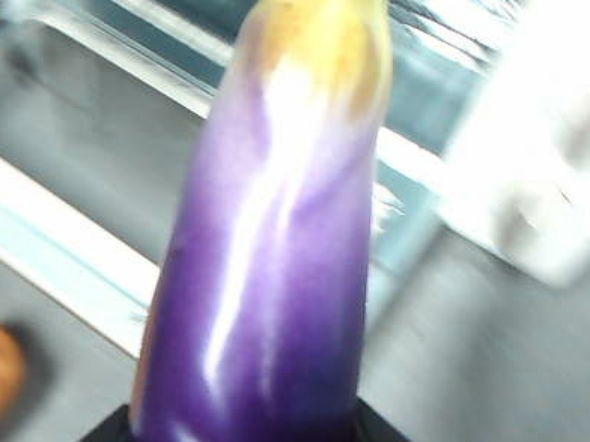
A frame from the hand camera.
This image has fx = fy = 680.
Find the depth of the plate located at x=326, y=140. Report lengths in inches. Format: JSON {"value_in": null}
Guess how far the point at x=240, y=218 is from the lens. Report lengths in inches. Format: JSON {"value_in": 3.5}
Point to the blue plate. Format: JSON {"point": null}
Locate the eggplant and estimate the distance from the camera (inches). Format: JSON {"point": [262, 311], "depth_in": 3.4}
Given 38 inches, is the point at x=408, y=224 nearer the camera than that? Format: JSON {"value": true}
